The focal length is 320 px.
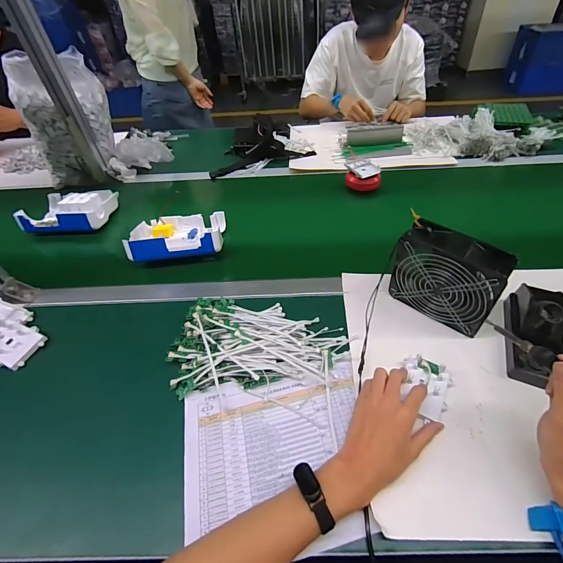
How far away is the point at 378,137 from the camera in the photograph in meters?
0.934

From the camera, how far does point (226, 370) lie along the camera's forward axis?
1.627ft

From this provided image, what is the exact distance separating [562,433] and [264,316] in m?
0.407

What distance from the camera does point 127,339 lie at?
0.604 metres

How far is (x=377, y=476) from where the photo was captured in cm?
37.3

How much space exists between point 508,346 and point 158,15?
136.8 centimetres

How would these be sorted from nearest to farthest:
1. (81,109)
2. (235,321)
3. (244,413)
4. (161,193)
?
1. (244,413)
2. (235,321)
3. (81,109)
4. (161,193)

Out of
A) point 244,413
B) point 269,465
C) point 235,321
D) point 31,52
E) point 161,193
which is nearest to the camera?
point 269,465

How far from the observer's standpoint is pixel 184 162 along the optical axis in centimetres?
123.7

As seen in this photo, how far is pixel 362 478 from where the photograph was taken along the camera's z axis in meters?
0.371

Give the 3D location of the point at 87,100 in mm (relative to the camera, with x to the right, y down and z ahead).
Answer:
(-497, -471, 821)

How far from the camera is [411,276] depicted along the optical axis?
1.659 ft

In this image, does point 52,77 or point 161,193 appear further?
point 161,193

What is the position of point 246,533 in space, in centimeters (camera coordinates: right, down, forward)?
(-3.3, 24.7, 34.8)

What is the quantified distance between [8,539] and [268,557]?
12.18 inches

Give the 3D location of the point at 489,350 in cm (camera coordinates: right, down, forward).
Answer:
(32.1, 10.3, 49.1)

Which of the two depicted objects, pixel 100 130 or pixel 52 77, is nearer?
pixel 52 77

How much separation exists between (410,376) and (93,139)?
934 millimetres

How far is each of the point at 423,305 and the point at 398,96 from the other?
1.070 metres

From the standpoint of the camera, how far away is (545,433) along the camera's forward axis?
348 millimetres

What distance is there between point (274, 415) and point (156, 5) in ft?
4.256

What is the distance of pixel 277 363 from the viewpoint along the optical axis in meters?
0.493

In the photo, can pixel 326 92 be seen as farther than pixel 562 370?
Yes
